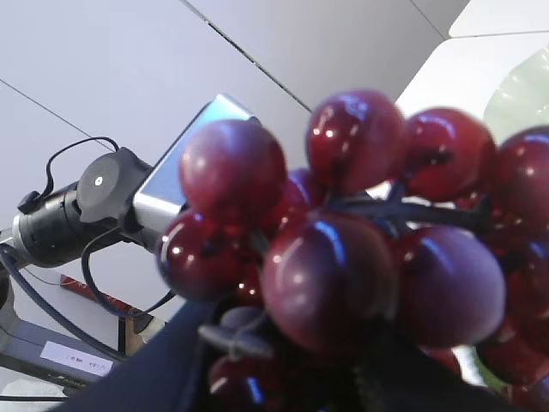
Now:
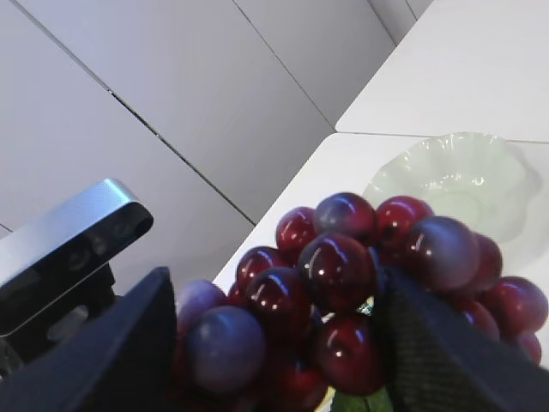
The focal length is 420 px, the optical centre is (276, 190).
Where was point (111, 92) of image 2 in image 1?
[207, 22]
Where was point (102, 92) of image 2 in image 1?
[198, 22]
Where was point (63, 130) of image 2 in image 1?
[166, 64]
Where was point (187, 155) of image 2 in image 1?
[284, 81]
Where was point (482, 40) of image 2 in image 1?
out of view
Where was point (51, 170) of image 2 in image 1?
[161, 105]
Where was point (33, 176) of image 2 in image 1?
[146, 111]
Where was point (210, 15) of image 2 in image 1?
out of view
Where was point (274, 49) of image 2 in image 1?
out of view
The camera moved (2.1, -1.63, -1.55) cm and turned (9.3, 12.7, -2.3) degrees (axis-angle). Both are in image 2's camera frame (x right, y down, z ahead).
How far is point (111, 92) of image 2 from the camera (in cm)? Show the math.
Match in image 1: (207, 22)
Lens distortion: small
Corrected for the turn = (207, 22) rotated by (-9.3, -12.7, 2.3) degrees = (118, 85)
Disparity in x = 118 - 111 = 7 px, too small to triangulate
Depth ≈ 119.0 cm
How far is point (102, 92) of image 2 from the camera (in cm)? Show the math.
Match in image 1: (198, 22)
Lens distortion: small
Corrected for the turn = (198, 22) rotated by (-9.3, -12.7, 2.3) degrees = (108, 84)
Disparity in y = 84 - 92 = -8 px, too small to triangulate
Depth ≈ 117.4 cm
